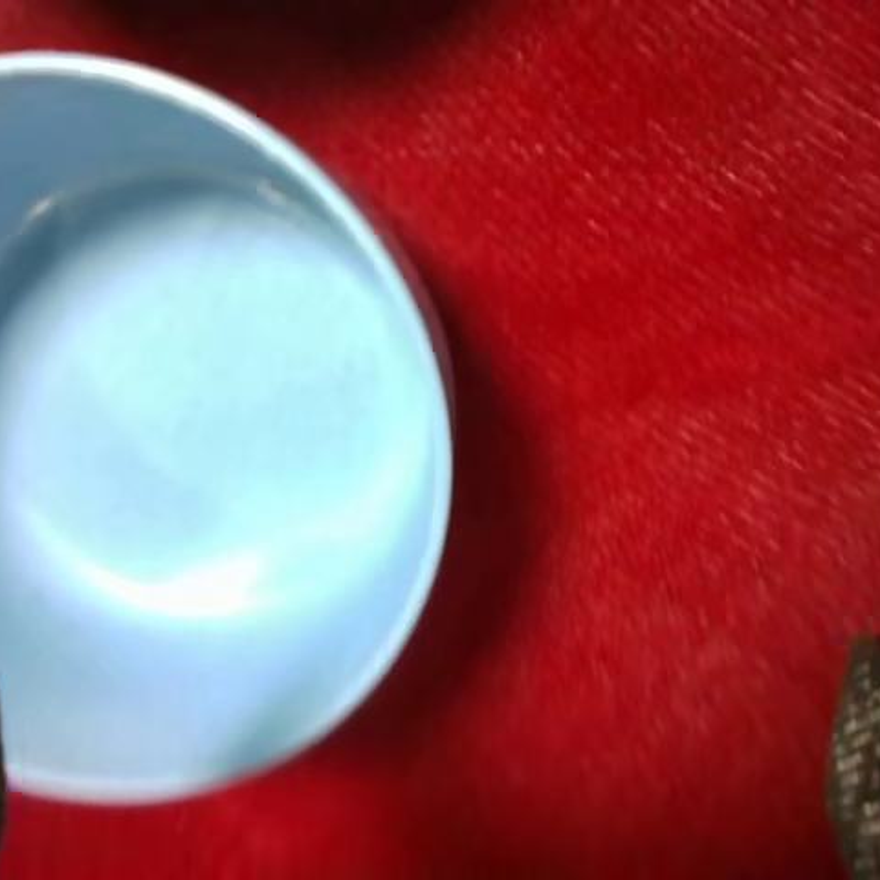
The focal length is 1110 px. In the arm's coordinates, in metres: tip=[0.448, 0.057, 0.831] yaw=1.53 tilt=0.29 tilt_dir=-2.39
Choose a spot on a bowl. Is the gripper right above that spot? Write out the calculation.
Bowl: pixel (110, 422)
Spot straight below the gripper: (478, 509)
Gap right in the picture ≈ -0.070 m
Gap up in the picture ≈ 0.014 m
Picture right, in the arm's axes = (cos(yaw), sin(yaw)) = (cos(1.53), sin(1.53)) = (0.041, 0.999)
Picture up, in the arm's axes = (-sin(yaw), cos(yaw)) = (-0.999, 0.041)
Move = gap right × picture right + gap up × picture up = -0.070 × (0.041, 0.999) + 0.014 × (-0.999, 0.041) = (-0.017, -0.069) m
Target = tip + move = (0.448, 0.057) + (-0.017, -0.069) = (0.431, -0.012) m
Length of the move = √((-0.017)² + (-0.069)²) = 0.071 m
Lined up (within 0.02 m)? 0.071 ≥ 0.02, so no
